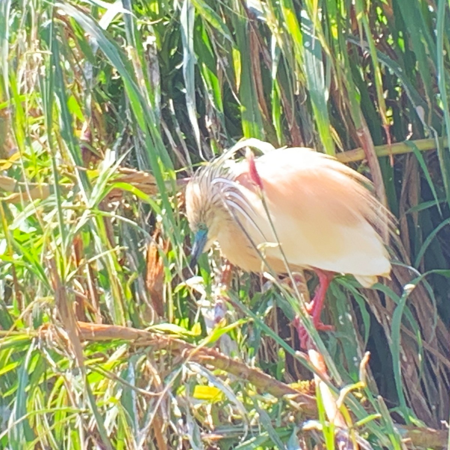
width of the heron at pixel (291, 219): 0.295 meters.
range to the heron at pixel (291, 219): 1.670 meters.
